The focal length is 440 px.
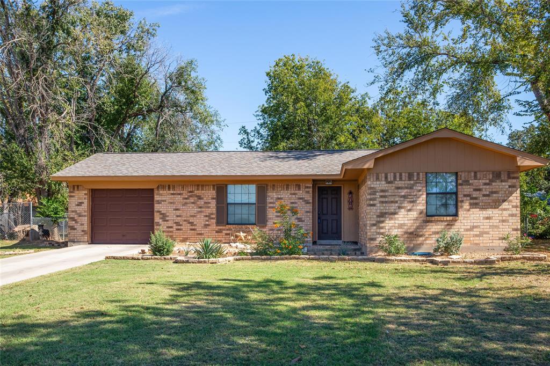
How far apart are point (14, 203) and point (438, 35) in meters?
21.2

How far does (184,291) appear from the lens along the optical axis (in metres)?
7.39

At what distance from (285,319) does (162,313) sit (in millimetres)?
1687

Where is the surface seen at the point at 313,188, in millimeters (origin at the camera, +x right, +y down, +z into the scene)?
(1410, 207, 16062)

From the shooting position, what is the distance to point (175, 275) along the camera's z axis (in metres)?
9.08

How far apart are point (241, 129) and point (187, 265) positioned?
28.1 m

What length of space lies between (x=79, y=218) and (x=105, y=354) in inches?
527

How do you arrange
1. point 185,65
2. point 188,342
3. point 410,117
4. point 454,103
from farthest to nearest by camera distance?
1. point 410,117
2. point 185,65
3. point 454,103
4. point 188,342

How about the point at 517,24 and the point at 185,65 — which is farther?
the point at 185,65

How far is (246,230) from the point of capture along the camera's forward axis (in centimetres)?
1595

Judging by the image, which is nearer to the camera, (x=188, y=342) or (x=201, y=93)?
(x=188, y=342)

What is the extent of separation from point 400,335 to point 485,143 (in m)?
8.94

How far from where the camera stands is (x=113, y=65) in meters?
25.1

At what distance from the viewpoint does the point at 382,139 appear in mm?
35531

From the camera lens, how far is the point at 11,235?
20.5m

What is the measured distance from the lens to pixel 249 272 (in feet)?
31.0

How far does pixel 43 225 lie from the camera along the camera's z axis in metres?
19.2

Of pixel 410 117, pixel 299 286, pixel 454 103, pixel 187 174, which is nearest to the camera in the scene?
pixel 299 286

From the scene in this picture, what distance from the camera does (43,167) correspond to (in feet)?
64.6

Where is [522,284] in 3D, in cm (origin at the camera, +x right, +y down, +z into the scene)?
(454, 186, 802)

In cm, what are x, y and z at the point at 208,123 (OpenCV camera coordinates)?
(-488, -437, 3192)

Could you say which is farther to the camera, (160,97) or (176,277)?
(160,97)

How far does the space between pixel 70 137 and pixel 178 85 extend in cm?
732
